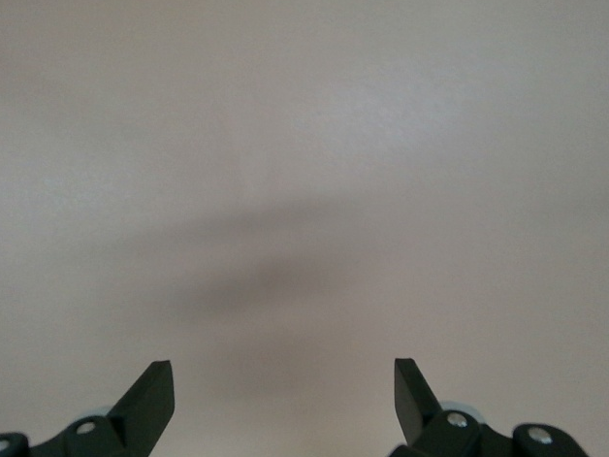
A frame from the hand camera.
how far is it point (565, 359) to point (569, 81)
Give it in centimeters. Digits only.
38.6
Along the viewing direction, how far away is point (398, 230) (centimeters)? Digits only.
52.4
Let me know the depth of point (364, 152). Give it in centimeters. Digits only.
51.0
